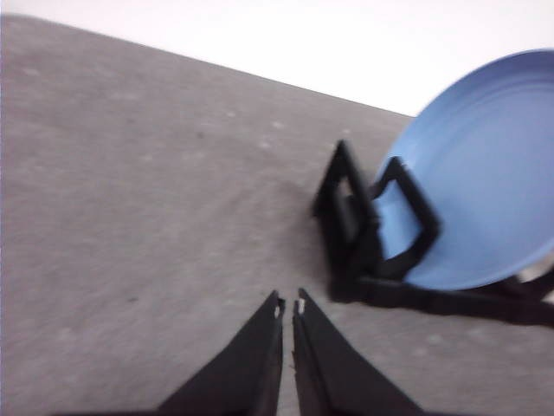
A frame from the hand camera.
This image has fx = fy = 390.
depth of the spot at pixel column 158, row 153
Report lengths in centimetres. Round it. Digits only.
40
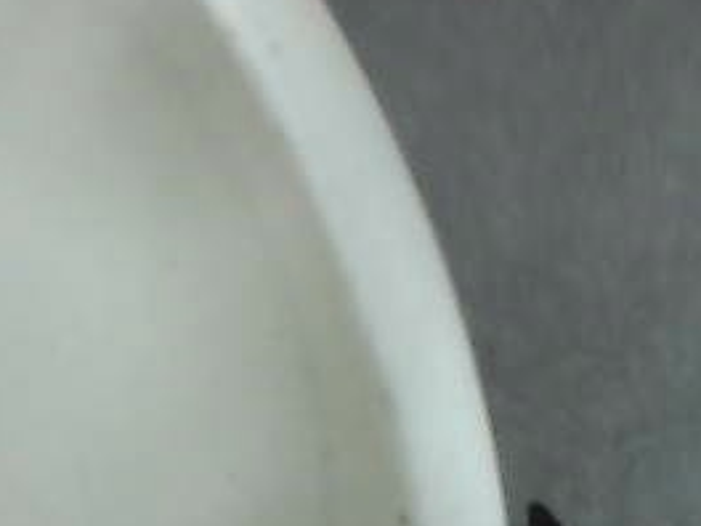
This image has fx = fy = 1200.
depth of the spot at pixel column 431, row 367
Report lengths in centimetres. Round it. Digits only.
9
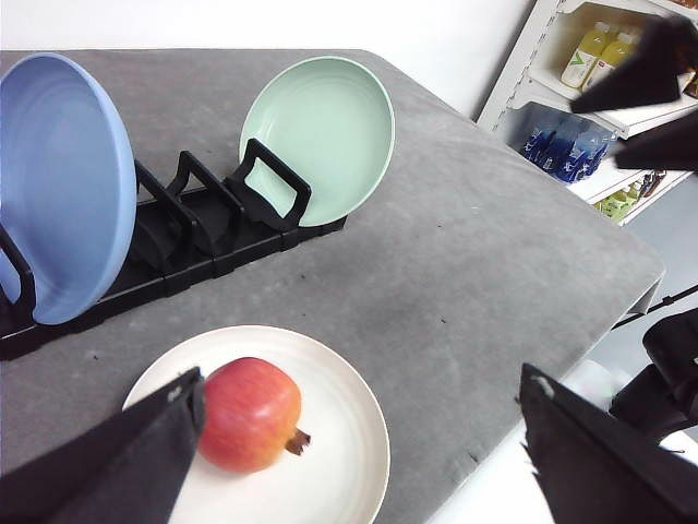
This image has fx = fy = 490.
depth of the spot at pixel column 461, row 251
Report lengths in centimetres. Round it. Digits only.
69
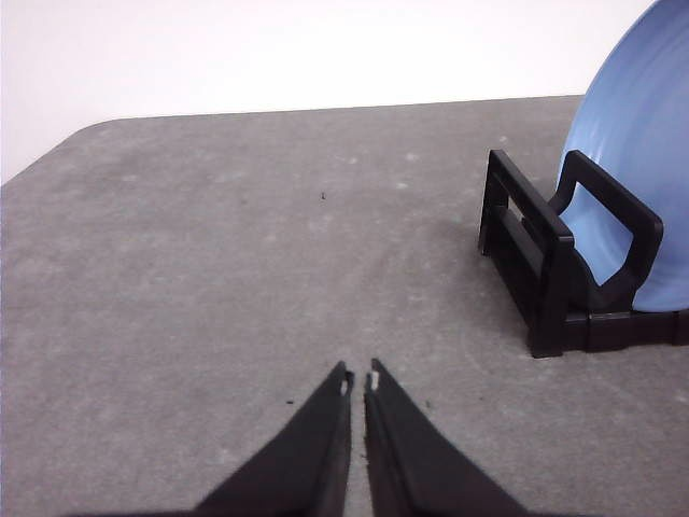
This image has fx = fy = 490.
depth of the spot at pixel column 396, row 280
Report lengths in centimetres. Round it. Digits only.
35
